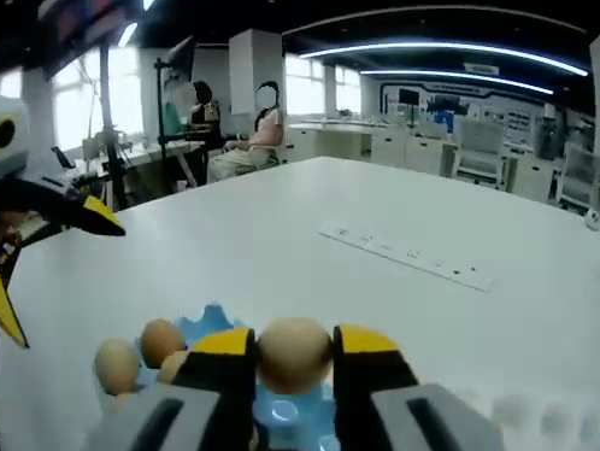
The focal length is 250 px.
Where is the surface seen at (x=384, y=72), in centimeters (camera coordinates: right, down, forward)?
(232.3, -406.3, 564.3)

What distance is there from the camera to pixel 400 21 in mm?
2869

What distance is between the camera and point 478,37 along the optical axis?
8.407 feet

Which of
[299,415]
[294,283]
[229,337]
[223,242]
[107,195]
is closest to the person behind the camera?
[229,337]

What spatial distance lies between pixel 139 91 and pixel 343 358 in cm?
476.9

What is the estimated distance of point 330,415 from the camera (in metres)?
0.133

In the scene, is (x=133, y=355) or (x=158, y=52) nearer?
(x=133, y=355)

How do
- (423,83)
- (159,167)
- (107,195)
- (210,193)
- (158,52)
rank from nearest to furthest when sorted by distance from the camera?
(210,193), (107,195), (159,167), (158,52), (423,83)

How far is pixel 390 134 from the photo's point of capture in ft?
7.743

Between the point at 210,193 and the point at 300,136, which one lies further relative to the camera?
the point at 300,136

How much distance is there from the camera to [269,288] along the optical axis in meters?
0.301

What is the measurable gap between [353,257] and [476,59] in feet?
20.647

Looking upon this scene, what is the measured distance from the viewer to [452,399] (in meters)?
0.050

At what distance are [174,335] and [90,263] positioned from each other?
0.306 metres

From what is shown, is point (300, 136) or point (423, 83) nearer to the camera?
point (300, 136)

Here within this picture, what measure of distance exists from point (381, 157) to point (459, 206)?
2148 millimetres

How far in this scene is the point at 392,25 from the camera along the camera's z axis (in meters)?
3.119

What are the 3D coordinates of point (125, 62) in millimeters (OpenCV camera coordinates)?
(-2921, -2686, 2813)

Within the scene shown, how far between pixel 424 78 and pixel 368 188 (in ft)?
22.089

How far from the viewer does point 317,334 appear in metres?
0.110

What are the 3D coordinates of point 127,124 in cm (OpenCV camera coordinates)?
(-287.0, -162.7, 323.4)

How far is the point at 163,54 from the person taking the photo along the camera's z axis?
3.301 metres

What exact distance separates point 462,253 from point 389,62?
22.105 feet
